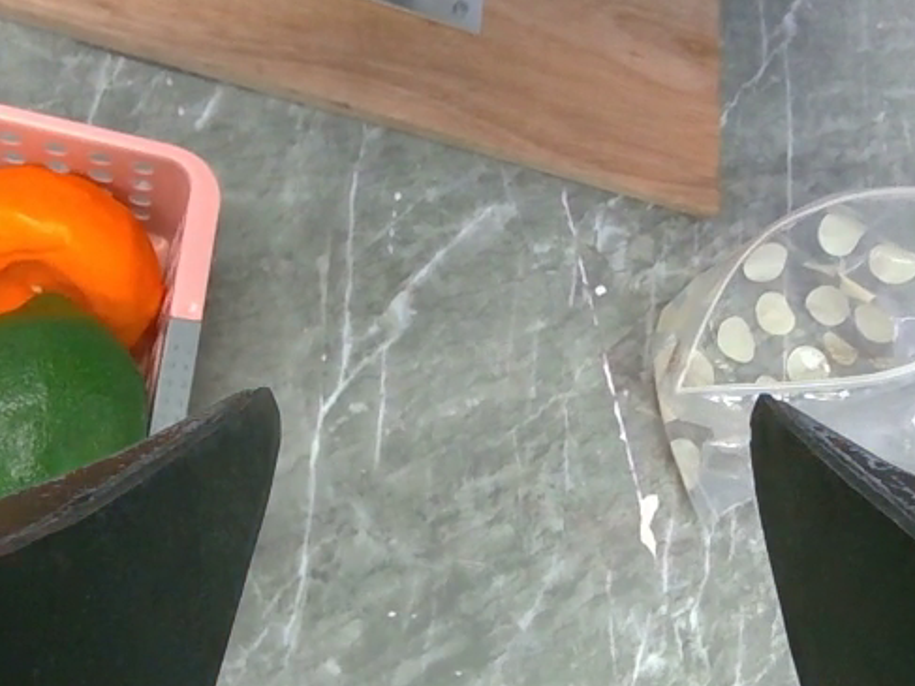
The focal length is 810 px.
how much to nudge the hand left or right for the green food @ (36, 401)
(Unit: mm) 149 millimetres to the left.
